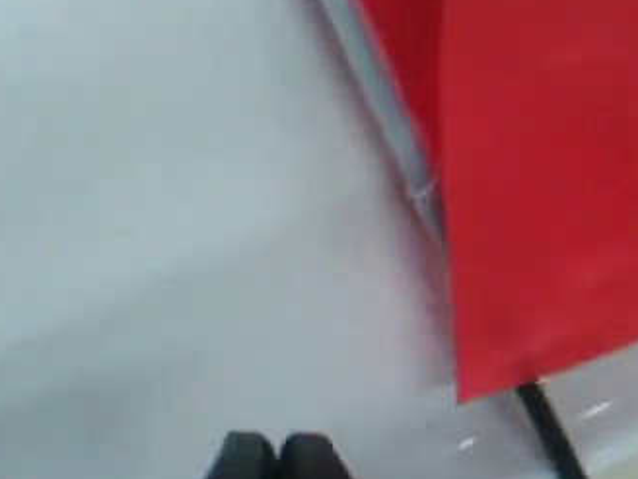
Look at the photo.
What is the distance between the camera and the point at (242, 281)? Roughly is fine.
Answer: roughly 0.21 metres
Report the depth value at the point at (57, 57). Roughly is fine.
Answer: roughly 0.19 metres
Depth comparison between the point at (582, 328) and the point at (329, 263): which is farther?
Answer: the point at (582, 328)
Depth estimate for the point at (417, 287), please. Roughly is fine.
Answer: roughly 0.24 metres
How far would I have to move to get from the point at (329, 263) to the point at (496, 421) in a straight line? Roughly is fine.
Answer: roughly 0.07 metres
How much extra depth does the point at (496, 421) have over the point at (238, 324)? Roughly is fine.
Answer: roughly 0.04 metres
